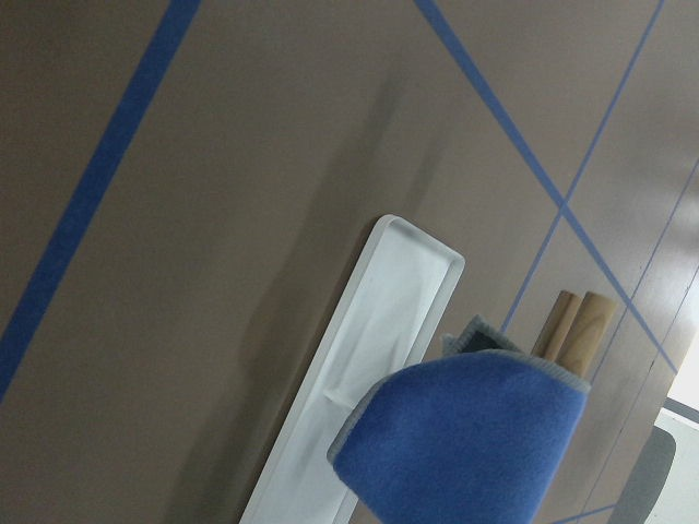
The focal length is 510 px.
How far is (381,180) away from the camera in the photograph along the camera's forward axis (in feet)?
1.000

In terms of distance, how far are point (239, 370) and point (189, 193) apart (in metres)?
0.104

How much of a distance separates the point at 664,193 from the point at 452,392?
2.102 ft

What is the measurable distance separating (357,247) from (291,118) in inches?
3.70

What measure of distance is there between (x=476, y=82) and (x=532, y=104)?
82mm

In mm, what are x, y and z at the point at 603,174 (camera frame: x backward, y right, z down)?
(-545, 272, -98)

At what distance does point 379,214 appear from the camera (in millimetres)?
313

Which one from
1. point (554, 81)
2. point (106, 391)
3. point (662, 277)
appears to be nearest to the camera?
point (106, 391)

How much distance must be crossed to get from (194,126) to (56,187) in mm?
59

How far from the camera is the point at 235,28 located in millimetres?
211

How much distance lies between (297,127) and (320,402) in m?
0.178

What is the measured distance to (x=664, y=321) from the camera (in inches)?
40.80

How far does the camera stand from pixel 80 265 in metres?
0.200

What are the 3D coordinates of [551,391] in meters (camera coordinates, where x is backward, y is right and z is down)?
(-0.247, 0.098, 0.061)

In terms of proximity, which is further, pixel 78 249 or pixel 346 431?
pixel 346 431

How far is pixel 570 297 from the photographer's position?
0.300m

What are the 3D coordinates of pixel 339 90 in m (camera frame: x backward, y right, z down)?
(-0.260, -0.006, -0.090)

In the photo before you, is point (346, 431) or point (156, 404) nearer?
point (156, 404)

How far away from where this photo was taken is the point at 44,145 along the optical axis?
0.583 ft

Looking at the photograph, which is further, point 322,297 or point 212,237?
point 322,297

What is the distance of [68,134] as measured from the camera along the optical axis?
0.182 meters

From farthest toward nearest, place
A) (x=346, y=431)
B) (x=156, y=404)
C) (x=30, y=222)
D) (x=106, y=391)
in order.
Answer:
(x=346, y=431) > (x=156, y=404) > (x=106, y=391) > (x=30, y=222)

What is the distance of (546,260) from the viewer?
51.5 cm
